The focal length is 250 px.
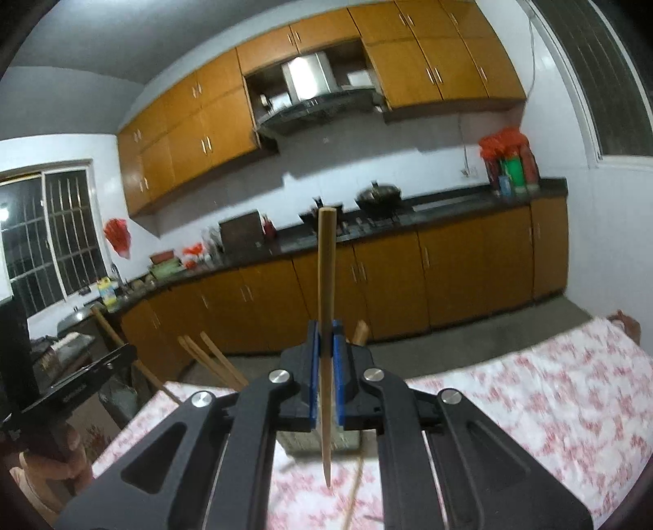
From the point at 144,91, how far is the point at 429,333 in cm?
340.4

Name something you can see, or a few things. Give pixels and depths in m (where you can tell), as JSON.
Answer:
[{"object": "loose chopstick", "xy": [353, 489]}, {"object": "table", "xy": [503, 407], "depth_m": 0.292}]

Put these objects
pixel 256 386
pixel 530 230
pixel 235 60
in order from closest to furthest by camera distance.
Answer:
1. pixel 256 386
2. pixel 530 230
3. pixel 235 60

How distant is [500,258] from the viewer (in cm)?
128.4

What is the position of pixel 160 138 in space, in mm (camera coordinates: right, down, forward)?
(-1457, -1129, 1658)

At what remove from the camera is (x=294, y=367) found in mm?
86

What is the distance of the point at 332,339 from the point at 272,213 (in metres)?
2.073

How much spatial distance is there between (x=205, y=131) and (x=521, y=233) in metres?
2.348

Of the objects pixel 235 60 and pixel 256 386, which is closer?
pixel 256 386

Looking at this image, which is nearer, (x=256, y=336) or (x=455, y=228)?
(x=455, y=228)

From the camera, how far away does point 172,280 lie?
1793mm

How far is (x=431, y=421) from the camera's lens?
0.063 m

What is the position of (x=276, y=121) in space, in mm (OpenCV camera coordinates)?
(-319, -961, 1450)

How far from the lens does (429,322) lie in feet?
4.917

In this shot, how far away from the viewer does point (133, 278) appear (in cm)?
195.5

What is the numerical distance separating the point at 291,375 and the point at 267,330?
5.739 feet

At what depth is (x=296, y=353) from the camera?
0.094m

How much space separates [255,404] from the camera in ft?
0.212
